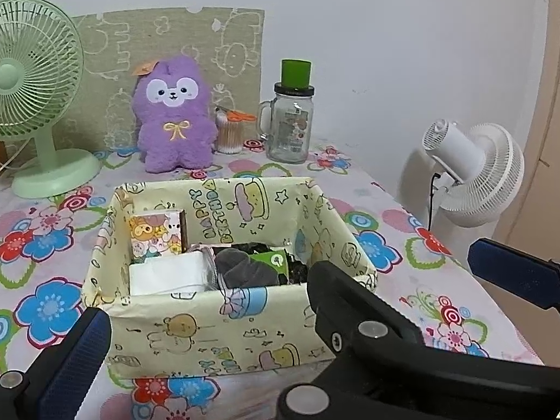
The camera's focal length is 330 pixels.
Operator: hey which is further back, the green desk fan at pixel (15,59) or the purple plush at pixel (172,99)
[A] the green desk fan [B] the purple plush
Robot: B
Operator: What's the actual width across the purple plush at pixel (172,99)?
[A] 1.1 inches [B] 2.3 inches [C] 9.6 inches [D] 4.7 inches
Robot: D
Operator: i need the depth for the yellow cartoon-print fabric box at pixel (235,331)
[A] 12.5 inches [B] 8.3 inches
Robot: B
